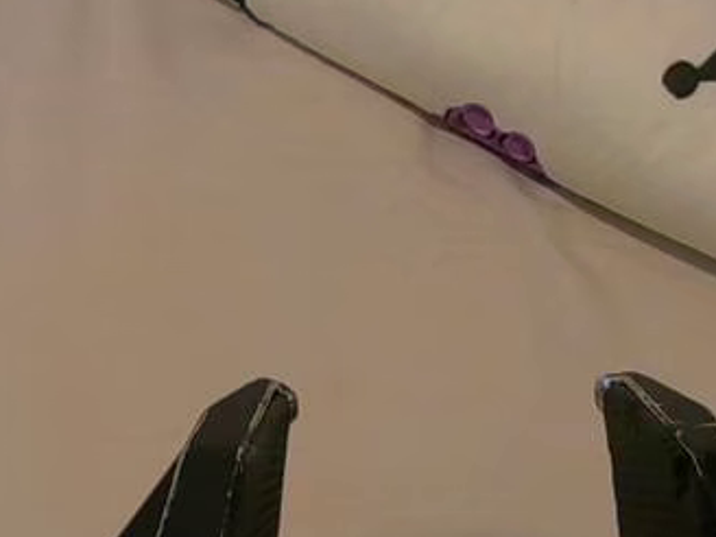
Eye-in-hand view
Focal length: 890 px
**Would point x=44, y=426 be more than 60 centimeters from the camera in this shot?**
No.

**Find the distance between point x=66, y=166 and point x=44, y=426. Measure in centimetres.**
16.5

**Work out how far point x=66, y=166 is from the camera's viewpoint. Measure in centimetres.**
54.1

